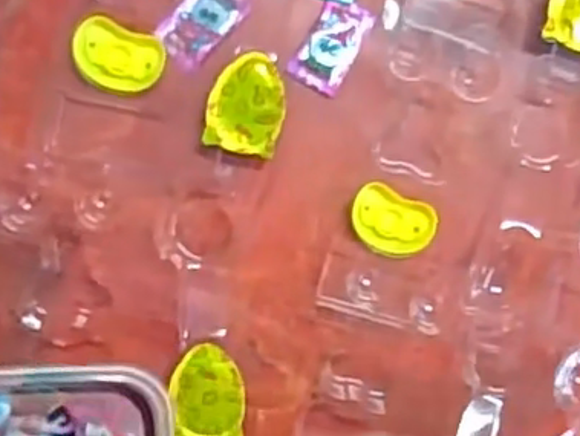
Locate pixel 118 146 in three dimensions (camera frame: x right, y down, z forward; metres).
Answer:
(-0.090, -0.038, 0.469)

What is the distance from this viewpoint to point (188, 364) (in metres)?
0.454

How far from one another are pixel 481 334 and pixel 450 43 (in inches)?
6.39

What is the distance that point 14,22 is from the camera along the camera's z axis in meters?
0.460

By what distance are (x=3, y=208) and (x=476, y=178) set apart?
254 millimetres

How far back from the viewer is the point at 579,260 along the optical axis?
0.493 m

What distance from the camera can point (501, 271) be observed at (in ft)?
1.592

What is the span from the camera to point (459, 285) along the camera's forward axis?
0.485 metres

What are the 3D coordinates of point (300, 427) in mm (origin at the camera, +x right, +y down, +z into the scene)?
(6, 113, 476)

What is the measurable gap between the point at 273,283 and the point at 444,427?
12.3 centimetres

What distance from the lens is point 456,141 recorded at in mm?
493

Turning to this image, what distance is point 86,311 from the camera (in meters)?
0.464

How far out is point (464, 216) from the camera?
0.492m

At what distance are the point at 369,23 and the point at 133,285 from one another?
0.631 feet

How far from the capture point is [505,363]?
47.7 centimetres

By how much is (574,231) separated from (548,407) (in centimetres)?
9.9

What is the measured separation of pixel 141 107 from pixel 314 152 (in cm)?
9.6

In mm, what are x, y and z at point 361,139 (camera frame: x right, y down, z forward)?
(40, -43, 488)
